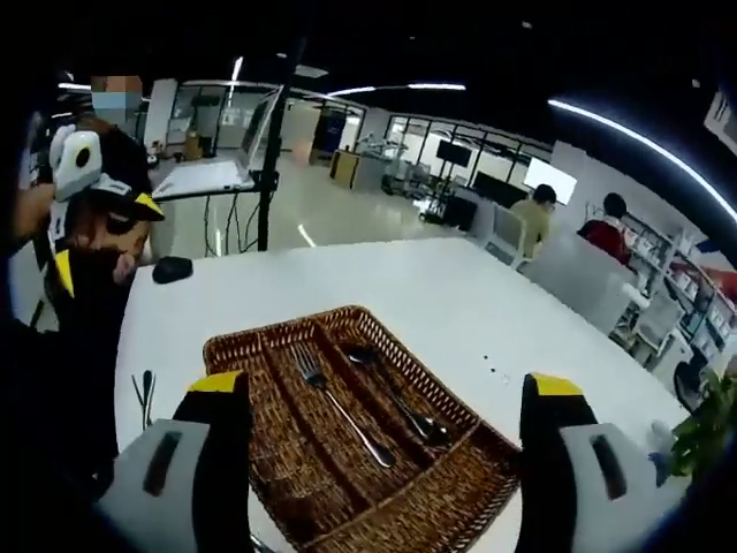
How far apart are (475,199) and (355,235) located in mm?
2165

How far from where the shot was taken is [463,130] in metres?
4.312

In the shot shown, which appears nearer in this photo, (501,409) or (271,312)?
(501,409)

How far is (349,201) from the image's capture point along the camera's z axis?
12.880ft

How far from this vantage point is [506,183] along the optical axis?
12.445 feet

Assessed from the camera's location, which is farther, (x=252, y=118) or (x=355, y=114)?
(x=355, y=114)

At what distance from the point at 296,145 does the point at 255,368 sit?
5.900 meters

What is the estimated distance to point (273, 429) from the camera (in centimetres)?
21.5

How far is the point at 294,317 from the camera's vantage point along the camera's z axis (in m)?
0.395

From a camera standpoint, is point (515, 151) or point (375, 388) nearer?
point (375, 388)

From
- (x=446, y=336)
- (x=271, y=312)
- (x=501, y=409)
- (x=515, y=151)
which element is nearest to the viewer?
(x=501, y=409)

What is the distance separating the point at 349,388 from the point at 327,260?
1.194ft

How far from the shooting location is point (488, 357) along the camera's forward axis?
417mm

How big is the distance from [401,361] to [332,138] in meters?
5.813

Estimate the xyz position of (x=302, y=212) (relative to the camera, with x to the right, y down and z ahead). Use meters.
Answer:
(-1.029, -0.744, 2.969)

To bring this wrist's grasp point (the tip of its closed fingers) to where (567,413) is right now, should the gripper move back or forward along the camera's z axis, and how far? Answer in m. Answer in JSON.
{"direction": "back", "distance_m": 0.068}

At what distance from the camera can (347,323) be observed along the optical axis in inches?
15.13

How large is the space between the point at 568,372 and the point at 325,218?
295.8 centimetres

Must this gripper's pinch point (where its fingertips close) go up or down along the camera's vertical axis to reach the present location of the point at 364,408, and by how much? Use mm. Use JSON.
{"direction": "down", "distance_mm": 119}

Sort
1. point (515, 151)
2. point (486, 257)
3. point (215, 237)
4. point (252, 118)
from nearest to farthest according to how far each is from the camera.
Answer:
point (252, 118)
point (486, 257)
point (215, 237)
point (515, 151)

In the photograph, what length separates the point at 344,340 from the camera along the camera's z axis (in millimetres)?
369

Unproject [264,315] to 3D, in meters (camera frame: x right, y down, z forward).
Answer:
(-0.202, 0.077, 0.379)

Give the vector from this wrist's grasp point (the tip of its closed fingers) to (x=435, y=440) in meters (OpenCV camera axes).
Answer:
(0.053, 0.149, 0.107)

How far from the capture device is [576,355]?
0.467 m

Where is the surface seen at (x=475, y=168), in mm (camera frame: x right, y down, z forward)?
(1877, -2047, 4366)

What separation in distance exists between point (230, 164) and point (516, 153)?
4821 mm

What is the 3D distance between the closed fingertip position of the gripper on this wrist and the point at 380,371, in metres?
0.225
